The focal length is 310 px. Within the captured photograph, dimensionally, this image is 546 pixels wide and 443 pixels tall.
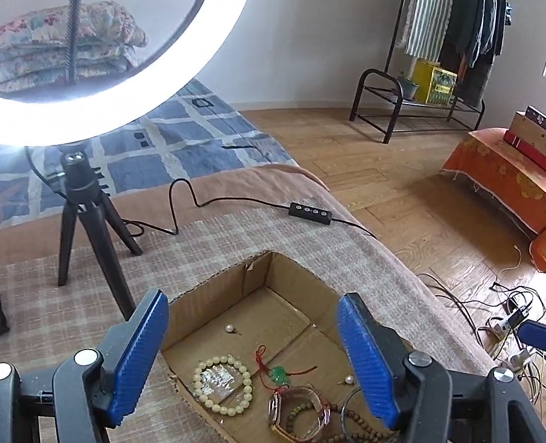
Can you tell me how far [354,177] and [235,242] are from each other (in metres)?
1.020

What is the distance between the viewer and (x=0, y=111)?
13.0 centimetres

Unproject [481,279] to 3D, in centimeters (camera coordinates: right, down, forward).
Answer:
(77.1, 21.2, 94.9)

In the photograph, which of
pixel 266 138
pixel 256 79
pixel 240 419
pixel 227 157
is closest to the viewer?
pixel 240 419

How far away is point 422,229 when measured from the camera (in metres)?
1.111

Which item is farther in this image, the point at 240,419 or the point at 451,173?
the point at 451,173

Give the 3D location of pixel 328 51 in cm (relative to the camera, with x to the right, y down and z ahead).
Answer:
(36.4, -106.7, 173.8)

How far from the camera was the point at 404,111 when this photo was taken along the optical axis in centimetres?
215.6

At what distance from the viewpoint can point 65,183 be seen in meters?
0.218

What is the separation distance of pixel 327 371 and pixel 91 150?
63.1 centimetres

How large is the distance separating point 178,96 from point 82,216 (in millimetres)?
817

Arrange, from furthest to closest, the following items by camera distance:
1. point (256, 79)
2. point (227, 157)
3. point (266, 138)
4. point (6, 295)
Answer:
1. point (256, 79)
2. point (266, 138)
3. point (227, 157)
4. point (6, 295)

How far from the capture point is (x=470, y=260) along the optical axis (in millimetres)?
1019

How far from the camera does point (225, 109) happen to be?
2.869ft

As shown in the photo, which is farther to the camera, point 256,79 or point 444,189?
point 256,79

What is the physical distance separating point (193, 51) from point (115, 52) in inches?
32.73

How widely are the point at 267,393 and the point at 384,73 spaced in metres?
1.761

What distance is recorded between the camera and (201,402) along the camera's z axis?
246 mm

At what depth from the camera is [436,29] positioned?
152.1 centimetres

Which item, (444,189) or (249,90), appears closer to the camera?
(444,189)

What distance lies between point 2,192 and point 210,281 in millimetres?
481

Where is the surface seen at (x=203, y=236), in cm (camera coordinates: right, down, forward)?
(-9.6, 2.1, 42.8)

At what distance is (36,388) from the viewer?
0.057 m
